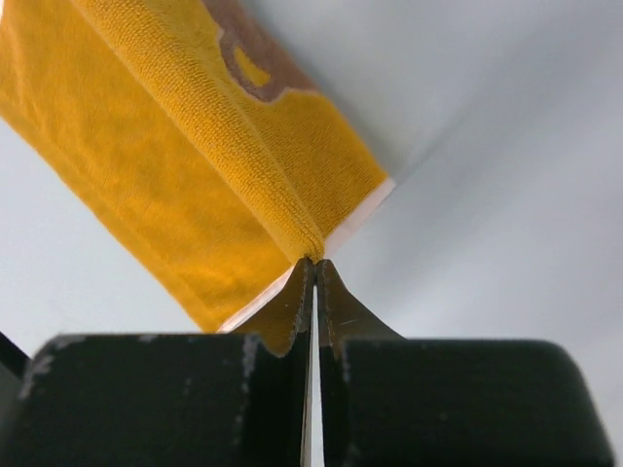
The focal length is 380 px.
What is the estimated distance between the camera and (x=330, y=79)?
22.1 centimetres

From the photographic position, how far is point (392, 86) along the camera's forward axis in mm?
214

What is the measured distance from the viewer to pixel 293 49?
0.222 metres

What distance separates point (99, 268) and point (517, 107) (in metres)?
0.308

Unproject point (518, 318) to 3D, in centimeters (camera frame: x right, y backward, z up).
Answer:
(12.6, -22.9, -5.1)

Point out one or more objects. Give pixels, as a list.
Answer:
- white hem (359,216)

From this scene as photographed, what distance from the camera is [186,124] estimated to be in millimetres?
172

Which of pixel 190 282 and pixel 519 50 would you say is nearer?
pixel 519 50

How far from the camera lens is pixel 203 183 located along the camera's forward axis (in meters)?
0.245

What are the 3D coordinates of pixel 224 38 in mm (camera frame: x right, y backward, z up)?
(-49, -205, 108)

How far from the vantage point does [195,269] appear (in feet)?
0.858

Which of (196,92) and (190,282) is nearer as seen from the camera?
(196,92)

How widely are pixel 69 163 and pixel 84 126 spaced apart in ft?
0.100

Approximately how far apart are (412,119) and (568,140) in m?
0.084

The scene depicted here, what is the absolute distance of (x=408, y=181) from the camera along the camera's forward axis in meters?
0.224

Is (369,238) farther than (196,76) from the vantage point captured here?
Yes

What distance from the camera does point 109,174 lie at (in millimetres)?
256

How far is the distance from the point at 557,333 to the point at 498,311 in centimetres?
3.6
